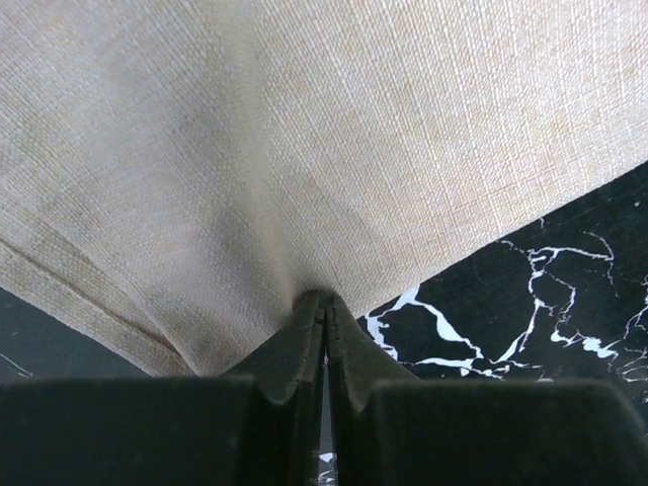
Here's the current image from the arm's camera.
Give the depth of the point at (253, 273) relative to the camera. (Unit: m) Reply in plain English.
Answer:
In camera coordinates, the point at (253, 273) has a depth of 0.129 m.
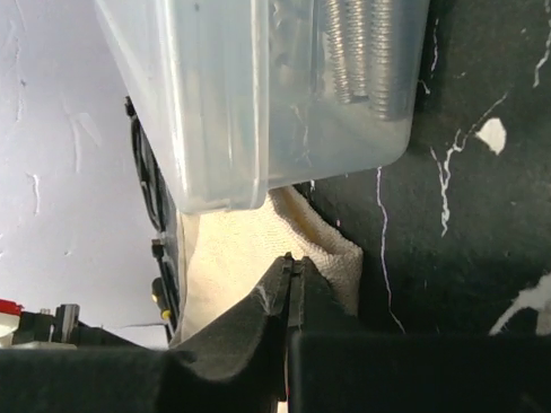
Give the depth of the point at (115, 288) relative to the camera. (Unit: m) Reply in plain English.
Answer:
In camera coordinates, the point at (115, 288) has a depth of 0.769 m.
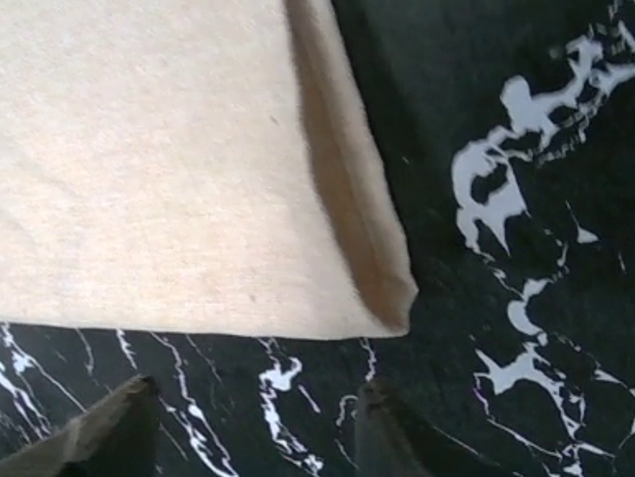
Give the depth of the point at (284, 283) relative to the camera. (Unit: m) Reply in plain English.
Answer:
In camera coordinates, the point at (284, 283) has a depth of 0.201 m.
